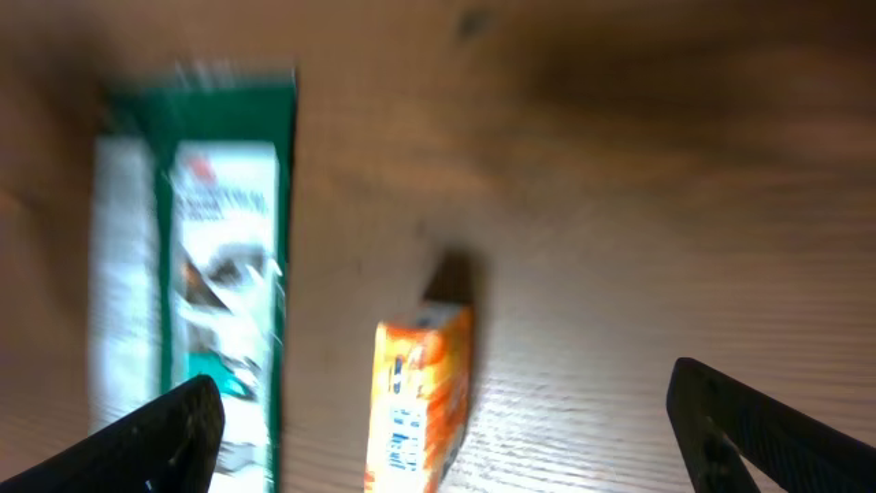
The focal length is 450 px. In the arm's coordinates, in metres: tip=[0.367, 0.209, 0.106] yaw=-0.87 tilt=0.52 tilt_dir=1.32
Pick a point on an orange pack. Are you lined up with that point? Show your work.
Orange pack: pixel (420, 375)
Spot straight below the gripper: (512, 318)
Error right in the picture ~ -0.026 m
Error up in the picture ~ -0.014 m
Picture right, in the arm's axes = (cos(yaw), sin(yaw)) = (cos(-0.87), sin(-0.87)) = (0.645, -0.764)
Picture up, in the arm's axes = (-sin(yaw), cos(yaw)) = (0.764, 0.645)
Move = error right * picture right + error up * picture up = -0.026 * (0.645, -0.764) + (-0.014) * (0.764, 0.645) = (-0.027, 0.011) m
Goal = tip + move = (0.367, 0.209) + (-0.027, 0.011) = (0.340, 0.220) m
Distance to move = sqrt((-0.027)**2 + 0.011**2) = 0.029 m
Lined up (within 0.02 m)? 0.029 >= 0.02, so no
